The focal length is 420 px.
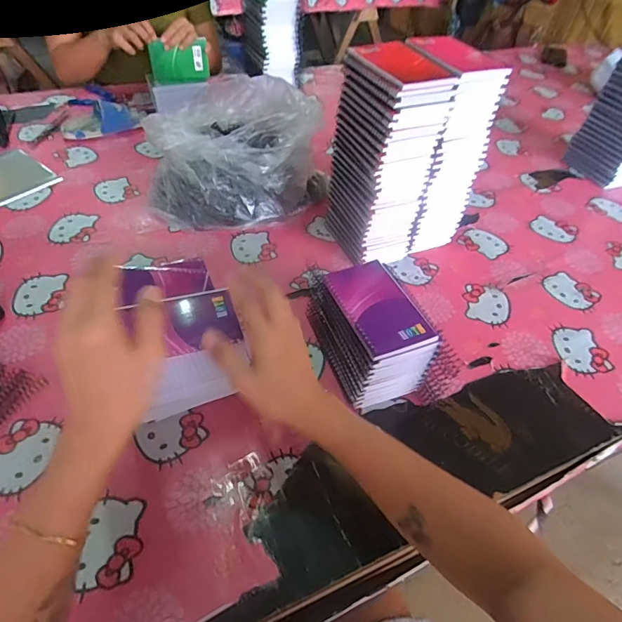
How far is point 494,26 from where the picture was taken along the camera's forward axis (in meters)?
2.033

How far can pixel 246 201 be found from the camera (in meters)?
0.713

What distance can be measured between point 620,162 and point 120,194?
100.5cm

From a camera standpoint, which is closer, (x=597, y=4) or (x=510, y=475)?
(x=510, y=475)

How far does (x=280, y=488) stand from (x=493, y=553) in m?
0.214

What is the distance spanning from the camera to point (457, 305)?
65.5 centimetres

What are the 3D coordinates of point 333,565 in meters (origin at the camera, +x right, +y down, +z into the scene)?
(0.021, 0.245, 0.409)

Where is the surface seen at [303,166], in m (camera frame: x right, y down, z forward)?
(-0.013, -0.246, 0.719)

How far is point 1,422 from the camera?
0.481 metres

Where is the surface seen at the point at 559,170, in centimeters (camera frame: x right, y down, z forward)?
(57.6, -32.6, 98.3)

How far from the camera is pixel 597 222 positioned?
0.833 meters

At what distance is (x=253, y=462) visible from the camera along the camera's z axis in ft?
1.533

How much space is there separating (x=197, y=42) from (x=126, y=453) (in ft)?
3.173

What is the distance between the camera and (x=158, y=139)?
0.666 m

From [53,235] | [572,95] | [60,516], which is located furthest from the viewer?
[572,95]

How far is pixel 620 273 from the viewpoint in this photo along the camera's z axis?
746mm

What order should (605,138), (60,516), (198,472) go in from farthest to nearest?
(605,138), (198,472), (60,516)

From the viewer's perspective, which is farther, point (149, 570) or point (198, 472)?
point (198, 472)

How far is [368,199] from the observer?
24.15 inches

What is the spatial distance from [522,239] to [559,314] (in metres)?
0.179

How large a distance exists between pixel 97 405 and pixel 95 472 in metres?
0.046

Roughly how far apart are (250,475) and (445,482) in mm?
205

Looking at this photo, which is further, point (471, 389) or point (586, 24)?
point (586, 24)
